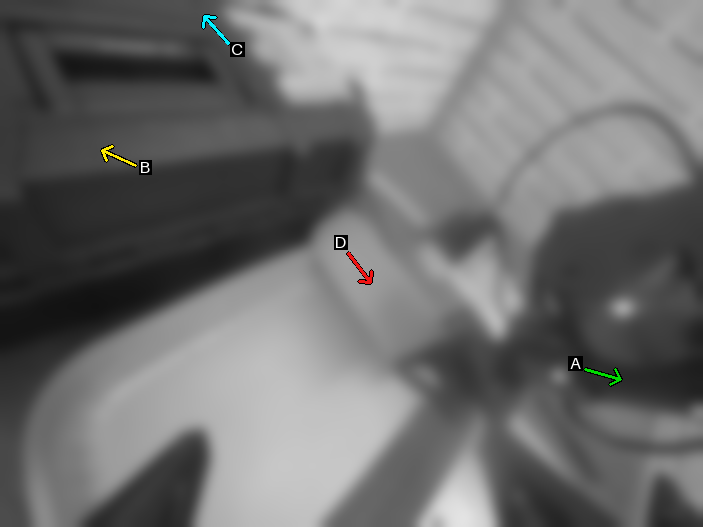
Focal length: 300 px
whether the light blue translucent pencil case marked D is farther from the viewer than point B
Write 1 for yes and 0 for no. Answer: 1
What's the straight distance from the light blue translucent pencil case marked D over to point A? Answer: ~208 mm
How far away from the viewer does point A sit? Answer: ~182 mm
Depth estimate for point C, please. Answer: ~267 mm
